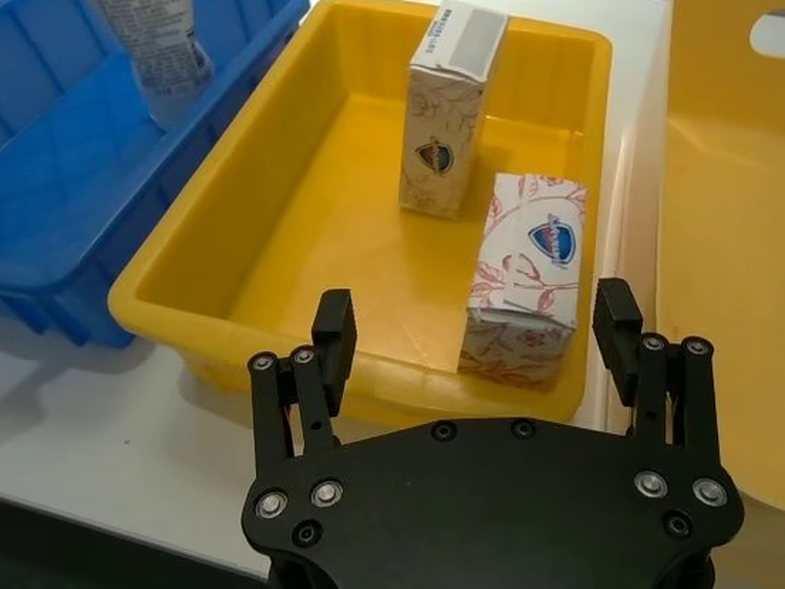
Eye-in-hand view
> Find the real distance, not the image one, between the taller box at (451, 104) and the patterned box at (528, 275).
107 mm
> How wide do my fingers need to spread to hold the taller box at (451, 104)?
34 mm
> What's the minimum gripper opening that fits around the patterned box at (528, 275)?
32 mm
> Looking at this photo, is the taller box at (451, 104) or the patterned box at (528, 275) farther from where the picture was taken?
the taller box
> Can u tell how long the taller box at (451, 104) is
108 mm
